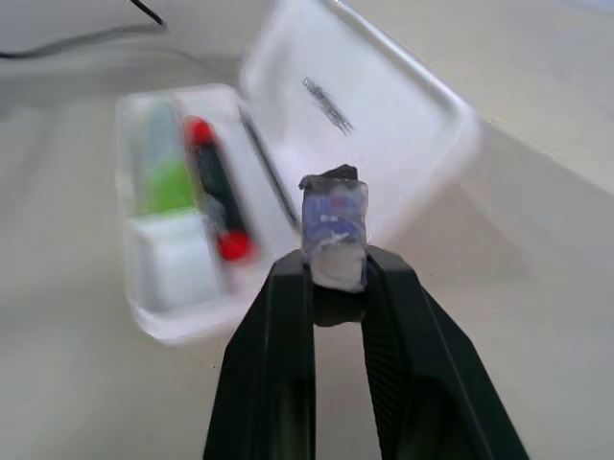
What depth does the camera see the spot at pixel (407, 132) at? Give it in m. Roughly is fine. 0.16 m
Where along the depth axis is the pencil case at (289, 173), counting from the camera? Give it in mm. 222 mm
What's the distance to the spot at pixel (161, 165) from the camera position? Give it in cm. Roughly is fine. 24 cm
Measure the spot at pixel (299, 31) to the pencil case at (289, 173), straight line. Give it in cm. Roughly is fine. 9 cm
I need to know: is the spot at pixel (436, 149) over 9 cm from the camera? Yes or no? Yes
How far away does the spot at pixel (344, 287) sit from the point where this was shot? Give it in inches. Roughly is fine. 3 in
